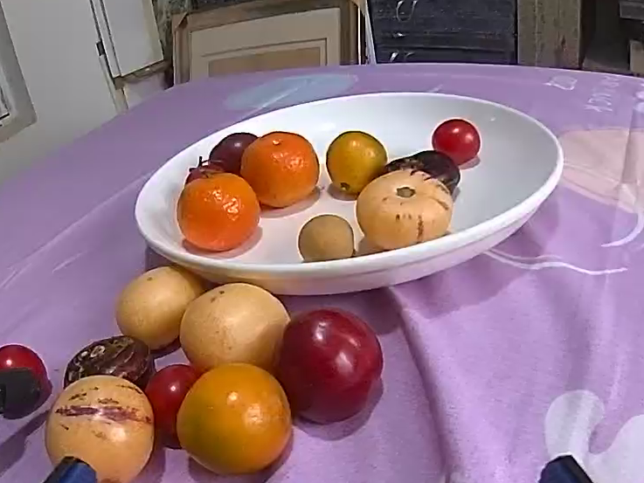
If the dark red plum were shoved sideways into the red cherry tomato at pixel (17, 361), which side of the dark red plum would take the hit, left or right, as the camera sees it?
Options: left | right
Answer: left
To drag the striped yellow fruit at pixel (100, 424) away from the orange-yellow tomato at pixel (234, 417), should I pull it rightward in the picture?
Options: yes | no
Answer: no
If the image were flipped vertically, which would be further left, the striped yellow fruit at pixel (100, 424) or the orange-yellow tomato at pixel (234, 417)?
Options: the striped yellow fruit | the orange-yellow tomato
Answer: the striped yellow fruit
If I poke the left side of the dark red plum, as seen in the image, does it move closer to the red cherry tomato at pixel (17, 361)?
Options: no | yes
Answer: no
